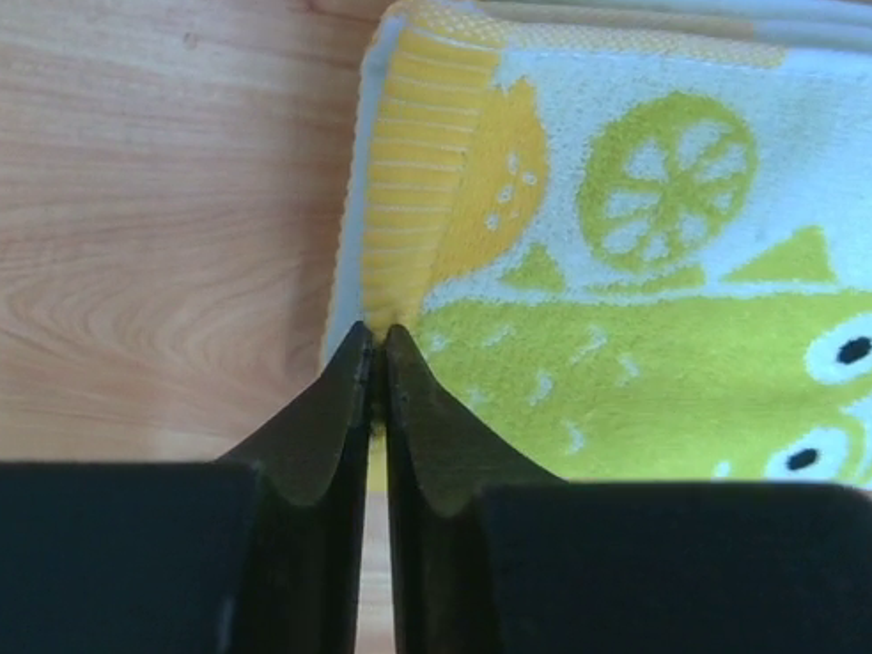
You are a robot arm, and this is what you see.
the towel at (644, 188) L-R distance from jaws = right 0.06 m
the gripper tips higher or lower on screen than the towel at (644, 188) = lower
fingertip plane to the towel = 0.03 m
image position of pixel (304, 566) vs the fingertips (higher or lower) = lower
